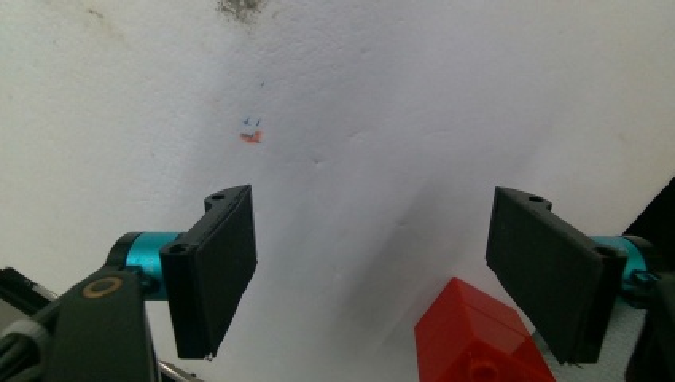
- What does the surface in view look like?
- A white, slightly marked surface
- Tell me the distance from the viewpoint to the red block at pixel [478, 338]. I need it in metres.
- About 0.109 m
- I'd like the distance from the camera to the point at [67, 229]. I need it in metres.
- About 0.167 m
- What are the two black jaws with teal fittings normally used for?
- Gripping and holding objects
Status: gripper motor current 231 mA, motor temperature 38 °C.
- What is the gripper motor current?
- The gripper motor current is 231 mA.
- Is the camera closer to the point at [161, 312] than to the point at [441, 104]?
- No
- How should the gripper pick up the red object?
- Line the jaws up with two opposite sides of it, then close them gently until it is held firmly.
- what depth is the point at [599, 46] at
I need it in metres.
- About 0.115 m
